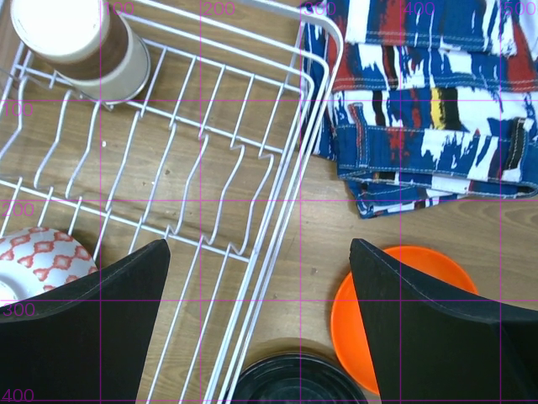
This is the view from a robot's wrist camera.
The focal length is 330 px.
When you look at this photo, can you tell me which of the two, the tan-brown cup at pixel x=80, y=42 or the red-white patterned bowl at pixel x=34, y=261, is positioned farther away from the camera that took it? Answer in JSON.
{"value": "red-white patterned bowl"}

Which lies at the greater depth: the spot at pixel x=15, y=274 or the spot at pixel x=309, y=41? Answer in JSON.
{"value": "spot at pixel x=309, y=41"}

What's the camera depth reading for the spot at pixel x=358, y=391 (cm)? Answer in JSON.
{"value_cm": 31.0}

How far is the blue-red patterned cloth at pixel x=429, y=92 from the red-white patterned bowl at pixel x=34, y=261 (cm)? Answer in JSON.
{"value_cm": 37.1}

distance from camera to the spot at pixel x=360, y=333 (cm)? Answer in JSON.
{"value_cm": 33.1}

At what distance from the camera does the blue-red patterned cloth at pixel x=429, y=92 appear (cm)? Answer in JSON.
{"value_cm": 29.9}

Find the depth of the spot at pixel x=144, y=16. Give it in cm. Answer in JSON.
{"value_cm": 34.1}

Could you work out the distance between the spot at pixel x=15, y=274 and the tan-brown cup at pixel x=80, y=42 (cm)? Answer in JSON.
{"value_cm": 18.4}

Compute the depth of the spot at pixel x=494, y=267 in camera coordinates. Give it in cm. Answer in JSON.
{"value_cm": 33.8}

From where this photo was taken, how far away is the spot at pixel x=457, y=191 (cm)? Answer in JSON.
{"value_cm": 30.8}

